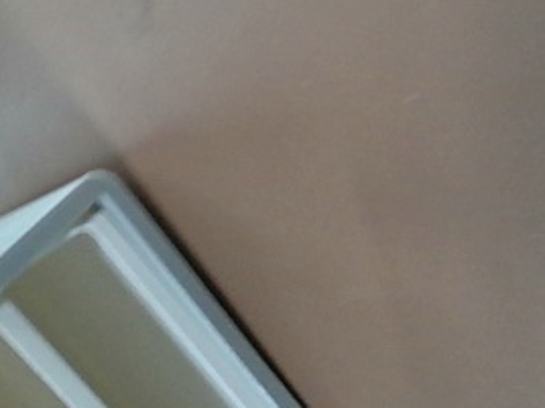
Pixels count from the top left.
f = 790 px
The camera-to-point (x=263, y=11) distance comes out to 11.2 in.
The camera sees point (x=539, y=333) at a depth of 11.9 in.
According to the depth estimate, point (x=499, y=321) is 12.3 in from the camera.
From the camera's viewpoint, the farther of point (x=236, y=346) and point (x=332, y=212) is point (x=236, y=346).
